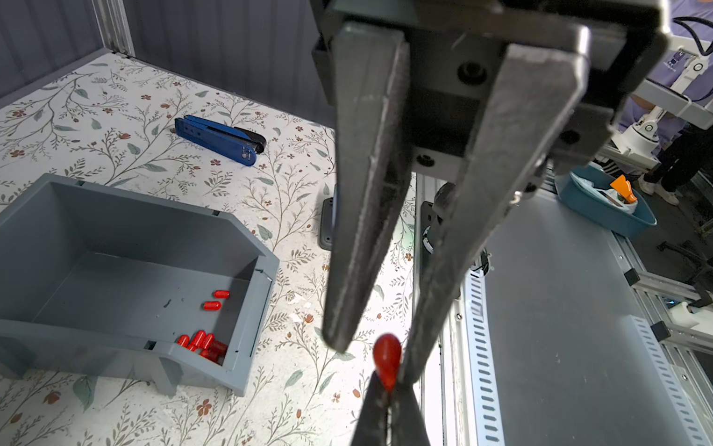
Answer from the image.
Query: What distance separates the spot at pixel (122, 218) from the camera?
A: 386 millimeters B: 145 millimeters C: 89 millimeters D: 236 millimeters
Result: A
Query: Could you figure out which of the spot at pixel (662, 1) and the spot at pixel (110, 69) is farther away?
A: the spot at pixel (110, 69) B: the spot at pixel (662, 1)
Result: A
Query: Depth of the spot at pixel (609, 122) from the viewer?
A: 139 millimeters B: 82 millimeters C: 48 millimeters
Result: B
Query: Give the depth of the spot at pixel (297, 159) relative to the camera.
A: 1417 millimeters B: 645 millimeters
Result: B
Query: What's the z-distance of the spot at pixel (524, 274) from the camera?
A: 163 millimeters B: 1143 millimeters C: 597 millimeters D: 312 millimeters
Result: C
